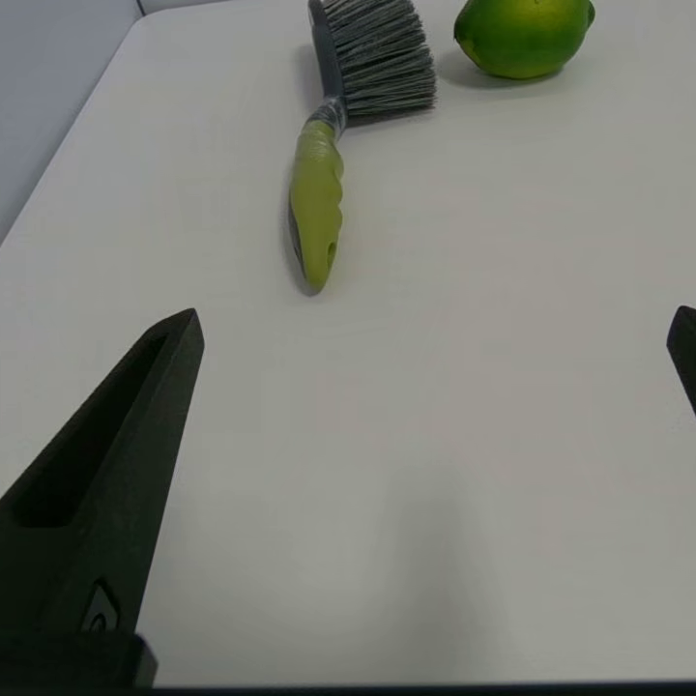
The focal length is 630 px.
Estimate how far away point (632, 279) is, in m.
0.30
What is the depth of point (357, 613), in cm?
22.1
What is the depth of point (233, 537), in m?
0.25
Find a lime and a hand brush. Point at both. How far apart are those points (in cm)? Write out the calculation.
Lime: pixel (518, 35), depth ≈ 38.9 cm
Hand brush: pixel (376, 66), depth ≈ 40.5 cm
Gap across the image ≈ 9.0 cm
Depth gap = 40.5 - 38.9 = 1.6 cm
Total distance = sqrt(gap across the image^2 + depth gap^2) = sqrt(9.0^2 + 1.6^2) = 9.1 cm
